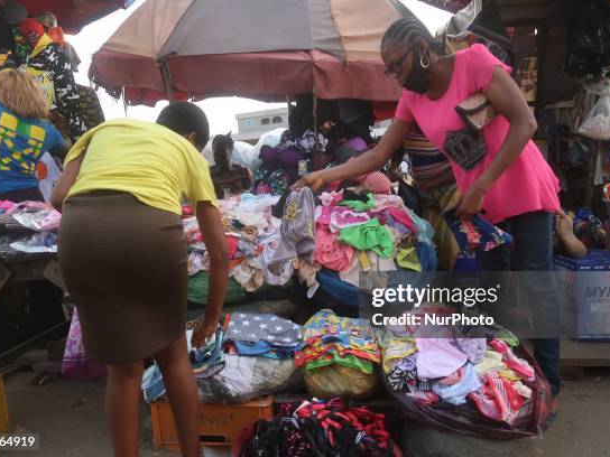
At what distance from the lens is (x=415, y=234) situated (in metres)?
3.38

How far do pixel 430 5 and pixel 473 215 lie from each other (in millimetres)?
3186

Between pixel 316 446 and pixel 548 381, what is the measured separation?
1.36 metres

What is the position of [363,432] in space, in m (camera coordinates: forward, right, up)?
(2.12, 0.26, -0.89)

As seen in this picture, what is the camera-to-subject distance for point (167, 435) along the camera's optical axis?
2.54 m

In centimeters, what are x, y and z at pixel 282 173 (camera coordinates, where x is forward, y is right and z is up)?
(551, -26, 63)

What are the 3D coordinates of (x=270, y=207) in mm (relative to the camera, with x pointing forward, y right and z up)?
(3834, -271, 164)

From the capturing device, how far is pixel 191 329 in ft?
8.98

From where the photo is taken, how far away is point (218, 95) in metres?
6.82

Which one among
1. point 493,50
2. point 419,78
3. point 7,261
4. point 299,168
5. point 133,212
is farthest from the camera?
point 299,168

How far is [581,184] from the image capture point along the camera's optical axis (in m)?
4.23

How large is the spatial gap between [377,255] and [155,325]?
69.0 inches

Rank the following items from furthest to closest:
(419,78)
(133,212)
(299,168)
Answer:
1. (299,168)
2. (419,78)
3. (133,212)

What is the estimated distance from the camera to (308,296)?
320 centimetres

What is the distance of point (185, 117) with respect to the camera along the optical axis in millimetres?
2070

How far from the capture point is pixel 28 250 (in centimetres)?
285

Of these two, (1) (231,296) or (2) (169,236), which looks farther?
(1) (231,296)

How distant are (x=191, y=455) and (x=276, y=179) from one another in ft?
12.3

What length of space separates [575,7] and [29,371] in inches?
201

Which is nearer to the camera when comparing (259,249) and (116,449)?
(116,449)

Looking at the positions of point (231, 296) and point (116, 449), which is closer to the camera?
point (116, 449)

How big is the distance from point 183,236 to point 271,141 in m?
5.47

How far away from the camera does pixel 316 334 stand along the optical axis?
8.56ft
